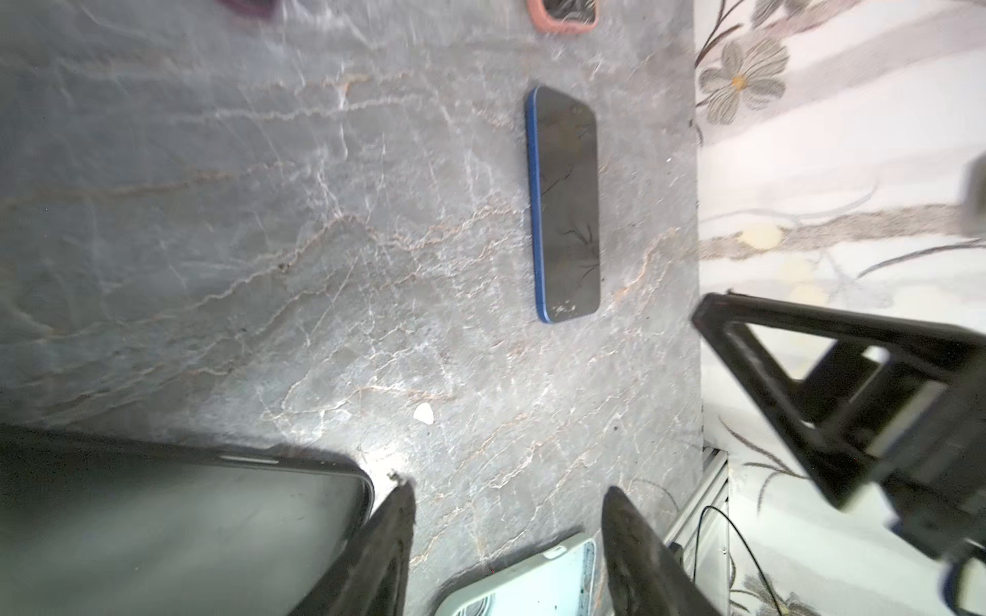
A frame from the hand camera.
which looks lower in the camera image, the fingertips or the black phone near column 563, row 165 The fingertips.
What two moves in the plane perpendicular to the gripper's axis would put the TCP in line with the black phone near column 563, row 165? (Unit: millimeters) Right: 43 millimeters, then up: 61 millimeters.
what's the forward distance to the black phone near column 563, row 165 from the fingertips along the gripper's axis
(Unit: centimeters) About 19.0 centimeters.
